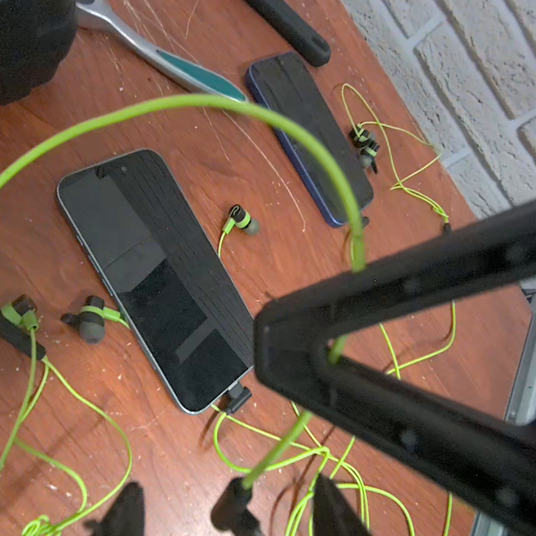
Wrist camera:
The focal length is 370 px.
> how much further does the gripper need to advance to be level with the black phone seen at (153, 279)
5.1 inches
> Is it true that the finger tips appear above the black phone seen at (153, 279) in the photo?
no
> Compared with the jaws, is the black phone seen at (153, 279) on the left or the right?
left
